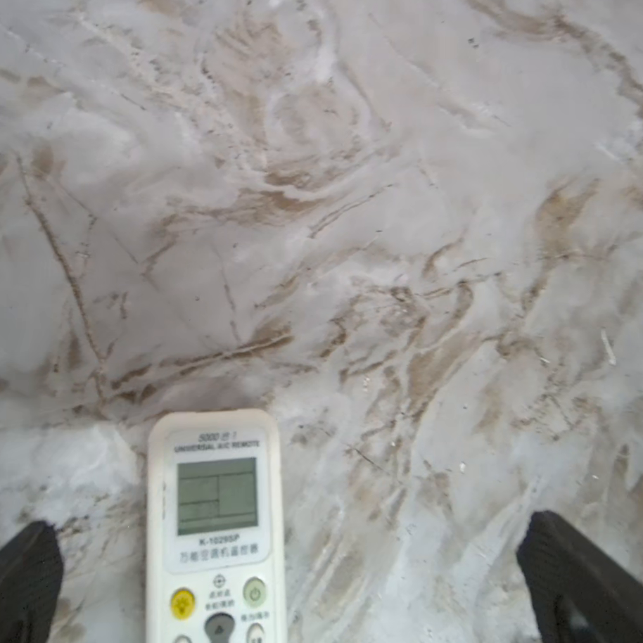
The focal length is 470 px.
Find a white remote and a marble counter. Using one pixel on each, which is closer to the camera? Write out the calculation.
White remote: pixel (215, 536), depth ≈ 17.4 cm
Marble counter: pixel (282, 126), depth ≈ 23.9 cm
Depths: 17.4 < 23.9
Answer: white remote
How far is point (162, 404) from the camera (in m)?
0.198
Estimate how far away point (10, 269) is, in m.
0.194
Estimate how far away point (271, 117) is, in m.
0.239
